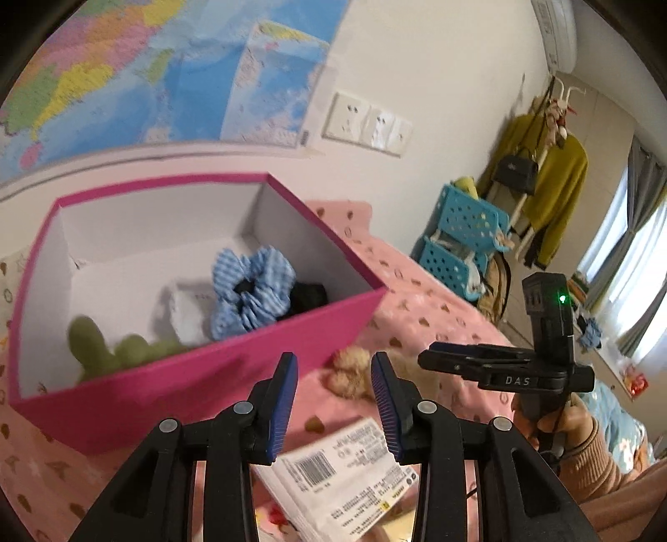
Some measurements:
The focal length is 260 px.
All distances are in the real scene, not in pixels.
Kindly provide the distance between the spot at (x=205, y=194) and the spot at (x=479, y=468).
Roughly 14.0 inches

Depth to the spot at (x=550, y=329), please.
Roughly 6.6 inches

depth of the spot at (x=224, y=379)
Roughly 5.8 inches

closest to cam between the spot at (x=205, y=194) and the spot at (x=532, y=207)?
The spot at (x=205, y=194)

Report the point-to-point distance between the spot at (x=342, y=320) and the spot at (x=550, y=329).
Roughly 7.4 inches

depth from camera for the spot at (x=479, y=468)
Roughly 2.3 inches

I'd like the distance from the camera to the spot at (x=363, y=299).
Roughly 7.6 inches

